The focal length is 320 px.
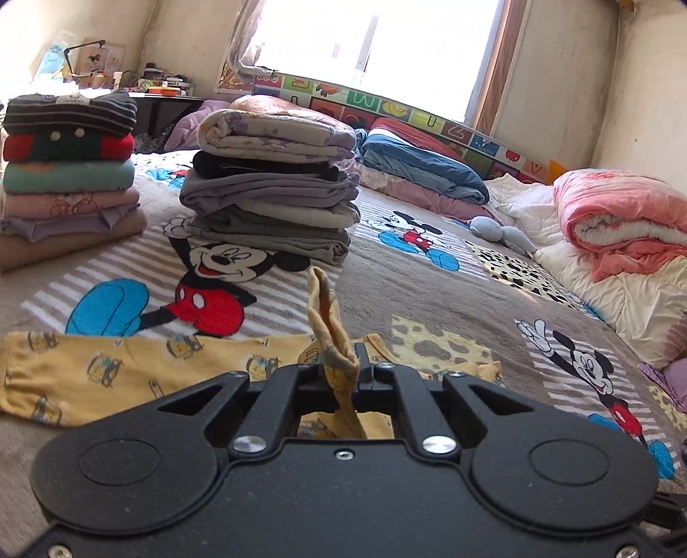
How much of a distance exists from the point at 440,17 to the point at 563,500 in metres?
2.10

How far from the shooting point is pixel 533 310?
1.861 ft

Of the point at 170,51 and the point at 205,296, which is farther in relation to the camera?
the point at 170,51

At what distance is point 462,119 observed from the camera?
161.9cm

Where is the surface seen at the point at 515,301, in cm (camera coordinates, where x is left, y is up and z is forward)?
(-34.0, -4.9, 57.8)

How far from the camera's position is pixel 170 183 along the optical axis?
2.115ft

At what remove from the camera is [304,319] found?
1.114 ft

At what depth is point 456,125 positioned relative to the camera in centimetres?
149.9

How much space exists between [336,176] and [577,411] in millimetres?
502

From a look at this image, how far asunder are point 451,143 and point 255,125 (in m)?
1.40

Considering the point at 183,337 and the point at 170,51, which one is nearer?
the point at 183,337

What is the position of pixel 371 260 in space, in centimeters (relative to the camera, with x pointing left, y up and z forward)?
(-4.4, 2.6, 54.0)

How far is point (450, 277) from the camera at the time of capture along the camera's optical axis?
585 mm

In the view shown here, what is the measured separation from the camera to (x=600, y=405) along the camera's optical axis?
32.8cm

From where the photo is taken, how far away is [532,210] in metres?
1.16

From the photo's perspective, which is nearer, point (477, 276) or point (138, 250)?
point (138, 250)

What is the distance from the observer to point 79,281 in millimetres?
263

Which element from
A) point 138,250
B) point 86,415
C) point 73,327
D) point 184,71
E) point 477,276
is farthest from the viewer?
point 184,71

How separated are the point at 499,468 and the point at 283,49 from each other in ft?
6.43

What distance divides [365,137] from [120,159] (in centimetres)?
110.0

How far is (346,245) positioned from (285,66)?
1.53m

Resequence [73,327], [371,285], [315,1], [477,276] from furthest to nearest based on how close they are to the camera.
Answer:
[315,1]
[477,276]
[371,285]
[73,327]

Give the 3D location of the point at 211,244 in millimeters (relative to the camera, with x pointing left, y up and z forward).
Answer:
(193, 46, 435)
